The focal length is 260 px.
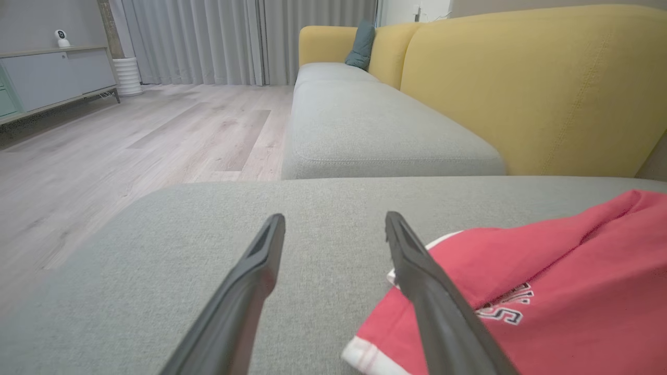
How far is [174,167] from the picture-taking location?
1255 millimetres

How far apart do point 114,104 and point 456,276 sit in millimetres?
3156

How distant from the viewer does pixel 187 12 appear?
2928 mm

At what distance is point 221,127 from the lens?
180.7cm

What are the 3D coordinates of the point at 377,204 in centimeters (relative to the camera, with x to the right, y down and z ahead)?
(5.9, 0.7, 34.5)

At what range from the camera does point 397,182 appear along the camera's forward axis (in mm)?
418

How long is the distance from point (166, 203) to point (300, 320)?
0.274 m

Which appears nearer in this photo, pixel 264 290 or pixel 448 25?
pixel 264 290

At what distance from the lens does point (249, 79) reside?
3.371 m

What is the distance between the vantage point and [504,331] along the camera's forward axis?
0.514 ft

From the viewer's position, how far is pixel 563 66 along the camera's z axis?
1.721 feet

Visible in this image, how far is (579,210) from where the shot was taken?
1.102 ft

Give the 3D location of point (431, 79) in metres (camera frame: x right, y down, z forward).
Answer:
(0.434, -0.535, 1.122)

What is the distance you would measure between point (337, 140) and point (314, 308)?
477 millimetres

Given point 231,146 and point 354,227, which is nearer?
point 354,227

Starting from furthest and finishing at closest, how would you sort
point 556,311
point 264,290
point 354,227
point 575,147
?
point 575,147, point 354,227, point 556,311, point 264,290

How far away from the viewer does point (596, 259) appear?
0.548ft

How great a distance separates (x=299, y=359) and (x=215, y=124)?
200.5 centimetres

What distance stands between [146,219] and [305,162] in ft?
1.104

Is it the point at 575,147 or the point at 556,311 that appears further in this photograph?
the point at 575,147

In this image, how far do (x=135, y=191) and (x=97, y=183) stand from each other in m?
0.237

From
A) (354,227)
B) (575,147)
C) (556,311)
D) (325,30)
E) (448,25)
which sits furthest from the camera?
(325,30)

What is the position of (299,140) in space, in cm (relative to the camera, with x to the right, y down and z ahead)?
(-8.8, -15.0, 65.4)
